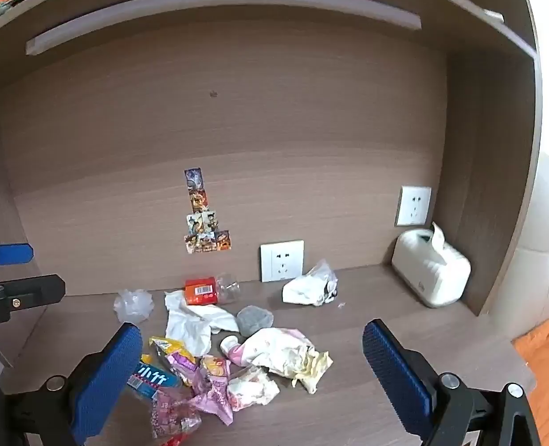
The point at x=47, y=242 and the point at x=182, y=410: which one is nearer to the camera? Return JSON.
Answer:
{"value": "point at x=182, y=410"}
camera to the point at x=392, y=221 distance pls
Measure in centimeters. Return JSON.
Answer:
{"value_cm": 55.5}
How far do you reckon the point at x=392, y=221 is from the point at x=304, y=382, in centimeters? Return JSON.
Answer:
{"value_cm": 38.7}
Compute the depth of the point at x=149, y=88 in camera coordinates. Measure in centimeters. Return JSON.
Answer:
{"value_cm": 37.0}
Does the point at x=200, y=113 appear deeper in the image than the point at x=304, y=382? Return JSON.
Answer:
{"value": true}
